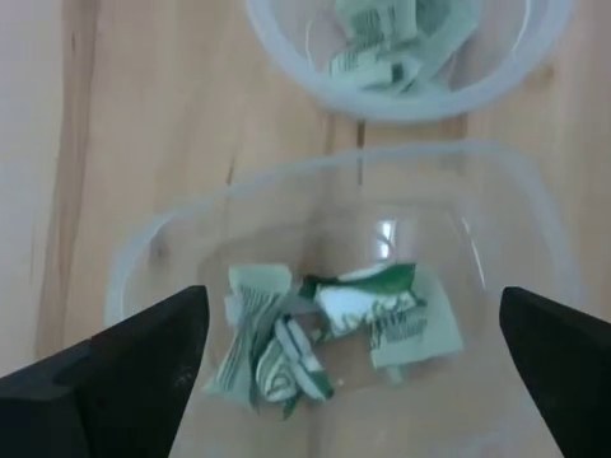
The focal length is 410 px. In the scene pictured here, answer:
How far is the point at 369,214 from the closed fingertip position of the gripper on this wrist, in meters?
0.09

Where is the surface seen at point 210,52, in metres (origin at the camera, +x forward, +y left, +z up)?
(0.206, 0.047, 0.088)

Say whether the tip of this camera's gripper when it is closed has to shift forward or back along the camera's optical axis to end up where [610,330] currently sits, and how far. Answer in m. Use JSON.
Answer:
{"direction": "back", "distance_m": 0.032}

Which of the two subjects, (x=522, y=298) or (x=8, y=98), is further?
(x=8, y=98)

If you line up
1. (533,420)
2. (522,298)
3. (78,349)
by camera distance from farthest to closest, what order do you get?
(533,420), (522,298), (78,349)

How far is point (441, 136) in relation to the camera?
19.5 centimetres

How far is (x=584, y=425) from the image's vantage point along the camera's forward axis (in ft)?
0.25

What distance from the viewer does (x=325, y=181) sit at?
0.20m

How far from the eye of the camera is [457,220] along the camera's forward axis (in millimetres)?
190

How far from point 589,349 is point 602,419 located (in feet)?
0.04

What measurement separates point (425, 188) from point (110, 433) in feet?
0.53

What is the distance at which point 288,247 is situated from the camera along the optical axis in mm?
193

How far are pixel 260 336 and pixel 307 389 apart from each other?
32 mm

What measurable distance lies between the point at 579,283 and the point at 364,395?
111 mm

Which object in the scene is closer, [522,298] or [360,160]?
[522,298]

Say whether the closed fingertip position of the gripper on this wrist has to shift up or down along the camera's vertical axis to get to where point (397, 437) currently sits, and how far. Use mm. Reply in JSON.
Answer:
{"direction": "down", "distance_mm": 73}

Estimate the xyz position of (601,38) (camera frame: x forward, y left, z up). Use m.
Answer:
(0.196, -0.145, 0.094)

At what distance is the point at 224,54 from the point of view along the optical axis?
206 mm

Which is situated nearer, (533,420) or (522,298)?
(522,298)

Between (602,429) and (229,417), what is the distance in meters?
0.15

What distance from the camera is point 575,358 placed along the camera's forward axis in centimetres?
7.8

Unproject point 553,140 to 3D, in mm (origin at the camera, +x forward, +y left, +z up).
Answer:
(192, -118, 42)

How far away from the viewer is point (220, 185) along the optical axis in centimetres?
19.8

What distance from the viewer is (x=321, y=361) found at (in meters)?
0.19

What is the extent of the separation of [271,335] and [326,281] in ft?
0.12

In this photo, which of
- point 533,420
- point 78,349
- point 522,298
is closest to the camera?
point 78,349

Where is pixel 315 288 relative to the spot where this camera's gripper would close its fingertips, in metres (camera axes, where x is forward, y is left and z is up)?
(0.080, 0.009, -0.007)
